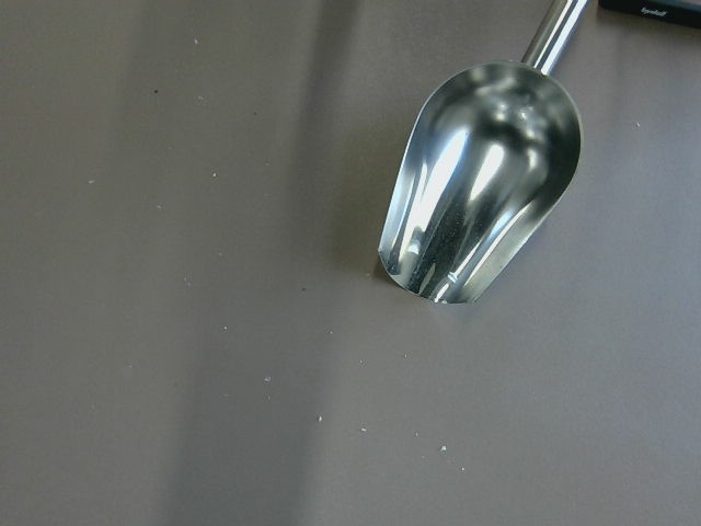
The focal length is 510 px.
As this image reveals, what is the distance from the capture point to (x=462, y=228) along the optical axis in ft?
1.01

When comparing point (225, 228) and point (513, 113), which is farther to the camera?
point (225, 228)

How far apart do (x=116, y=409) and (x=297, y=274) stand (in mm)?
147

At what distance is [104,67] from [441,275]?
0.27m

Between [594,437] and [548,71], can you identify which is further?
[594,437]

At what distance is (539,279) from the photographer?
1.078 feet

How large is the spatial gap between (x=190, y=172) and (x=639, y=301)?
1.003ft

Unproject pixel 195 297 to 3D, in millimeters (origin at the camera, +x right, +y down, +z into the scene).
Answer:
(-103, 24, 334)

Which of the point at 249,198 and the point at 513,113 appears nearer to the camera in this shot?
the point at 513,113

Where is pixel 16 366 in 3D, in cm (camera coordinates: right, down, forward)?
(-22.2, 7.0, 33.5)

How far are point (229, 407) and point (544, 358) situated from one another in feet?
0.68

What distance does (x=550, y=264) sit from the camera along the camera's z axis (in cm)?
32.9

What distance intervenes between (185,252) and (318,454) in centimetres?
15.8

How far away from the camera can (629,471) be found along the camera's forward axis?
32.0 cm

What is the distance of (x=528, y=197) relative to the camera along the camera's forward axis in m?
0.30

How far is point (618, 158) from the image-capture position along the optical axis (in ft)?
1.09

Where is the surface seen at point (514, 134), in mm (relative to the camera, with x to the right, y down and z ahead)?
(98, -77, 305)

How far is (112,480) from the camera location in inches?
12.93

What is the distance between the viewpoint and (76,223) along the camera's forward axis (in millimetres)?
339

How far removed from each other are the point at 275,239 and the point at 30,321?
17.2cm

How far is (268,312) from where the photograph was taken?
13.08 inches
